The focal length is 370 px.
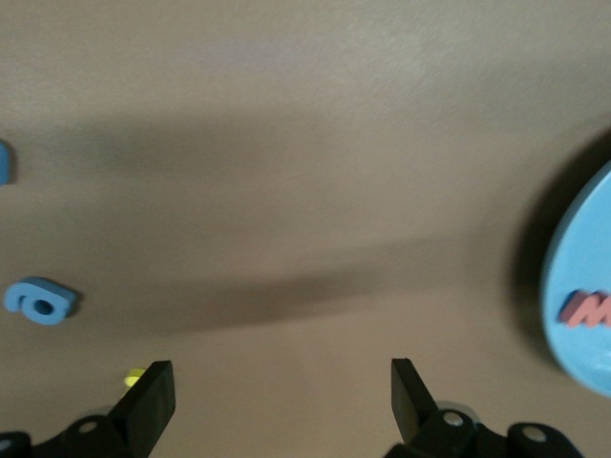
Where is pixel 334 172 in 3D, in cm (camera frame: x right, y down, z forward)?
(1.5, -3.3, 20.7)

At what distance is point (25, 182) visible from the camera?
19.7 cm

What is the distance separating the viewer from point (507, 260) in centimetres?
23.2

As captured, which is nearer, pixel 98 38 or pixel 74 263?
pixel 98 38

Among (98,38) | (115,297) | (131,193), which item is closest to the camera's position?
(98,38)

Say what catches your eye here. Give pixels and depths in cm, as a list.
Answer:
- red-pink letter (590, 309): 23.5 cm

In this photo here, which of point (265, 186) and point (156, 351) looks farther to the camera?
point (156, 351)

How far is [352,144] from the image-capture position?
20.2cm

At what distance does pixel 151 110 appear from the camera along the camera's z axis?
0.190m

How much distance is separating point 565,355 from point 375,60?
21.6 cm

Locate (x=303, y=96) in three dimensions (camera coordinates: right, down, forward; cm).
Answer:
(-0.2, -7.0, 19.3)

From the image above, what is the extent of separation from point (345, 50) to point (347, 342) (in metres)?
0.176

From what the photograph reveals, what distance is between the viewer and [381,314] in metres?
0.240

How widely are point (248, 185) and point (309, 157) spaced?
37 mm

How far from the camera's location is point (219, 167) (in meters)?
0.202

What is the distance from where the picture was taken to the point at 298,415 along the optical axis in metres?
0.263

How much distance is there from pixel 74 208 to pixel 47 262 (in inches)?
1.55

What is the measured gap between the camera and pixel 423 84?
19.4 centimetres
